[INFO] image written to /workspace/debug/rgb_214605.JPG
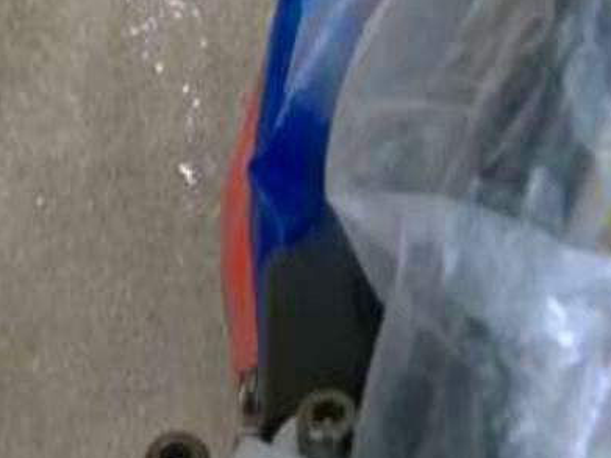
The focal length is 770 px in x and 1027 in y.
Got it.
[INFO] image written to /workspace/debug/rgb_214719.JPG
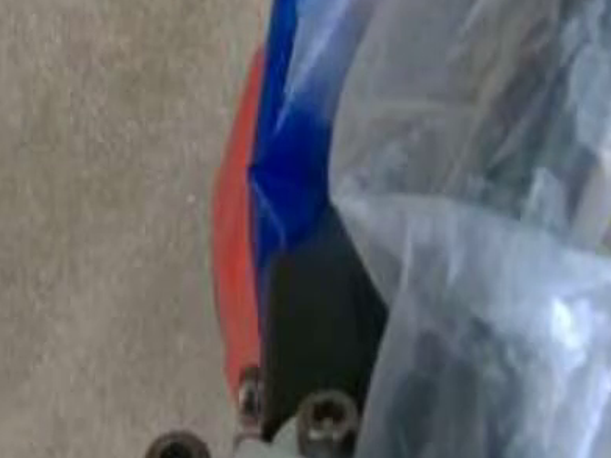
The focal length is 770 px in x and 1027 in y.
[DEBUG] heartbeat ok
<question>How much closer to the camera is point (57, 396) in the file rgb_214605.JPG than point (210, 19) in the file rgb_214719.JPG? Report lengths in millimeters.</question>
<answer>71 millimetres.</answer>
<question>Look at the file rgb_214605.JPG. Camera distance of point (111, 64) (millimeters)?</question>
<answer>~405 millimetres.</answer>
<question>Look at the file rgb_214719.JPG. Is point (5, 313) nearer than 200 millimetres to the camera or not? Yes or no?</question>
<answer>No.</answer>
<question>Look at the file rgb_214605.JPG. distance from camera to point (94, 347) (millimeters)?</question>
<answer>~389 millimetres.</answer>
